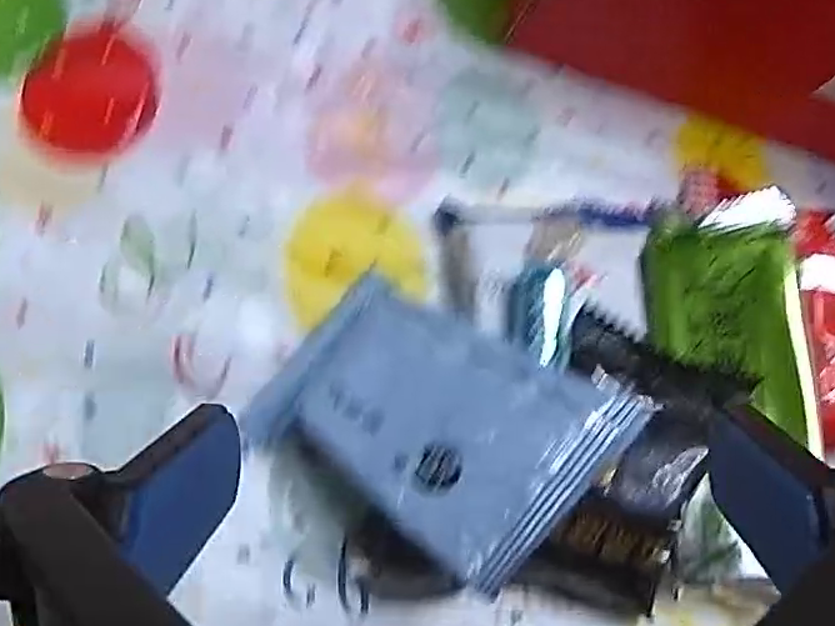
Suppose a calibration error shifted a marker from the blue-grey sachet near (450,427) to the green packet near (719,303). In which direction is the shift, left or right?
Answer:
right
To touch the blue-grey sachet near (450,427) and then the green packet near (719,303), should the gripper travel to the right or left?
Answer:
right
